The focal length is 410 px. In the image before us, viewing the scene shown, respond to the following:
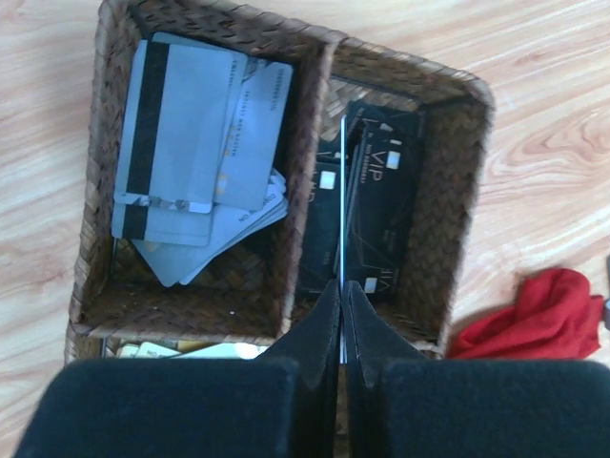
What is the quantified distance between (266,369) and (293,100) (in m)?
0.23

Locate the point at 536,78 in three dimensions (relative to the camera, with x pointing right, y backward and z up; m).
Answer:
(0.182, -0.306, 0.118)

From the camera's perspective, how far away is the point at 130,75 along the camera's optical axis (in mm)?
233

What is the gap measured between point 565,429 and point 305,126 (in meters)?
0.19

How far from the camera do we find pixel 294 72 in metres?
0.24

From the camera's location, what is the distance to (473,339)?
0.31 metres

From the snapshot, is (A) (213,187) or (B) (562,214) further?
(B) (562,214)

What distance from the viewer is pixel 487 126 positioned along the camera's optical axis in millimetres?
214

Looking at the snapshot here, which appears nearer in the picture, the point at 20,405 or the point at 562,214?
the point at 20,405

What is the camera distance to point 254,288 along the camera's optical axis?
0.921ft

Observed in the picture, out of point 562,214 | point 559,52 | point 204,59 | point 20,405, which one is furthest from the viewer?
point 562,214

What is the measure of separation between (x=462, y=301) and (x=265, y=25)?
0.25 meters

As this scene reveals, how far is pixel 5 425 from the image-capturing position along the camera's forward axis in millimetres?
265

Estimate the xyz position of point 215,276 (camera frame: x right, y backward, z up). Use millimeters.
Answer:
(-57, -275, -31)

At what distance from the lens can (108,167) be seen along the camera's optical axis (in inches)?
8.26

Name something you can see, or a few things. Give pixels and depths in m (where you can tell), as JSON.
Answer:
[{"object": "dark wicker basket", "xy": [455, 210], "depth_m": 0.235}, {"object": "thin card", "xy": [342, 191]}]

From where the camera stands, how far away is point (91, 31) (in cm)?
24.1

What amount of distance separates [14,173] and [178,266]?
10.4 cm
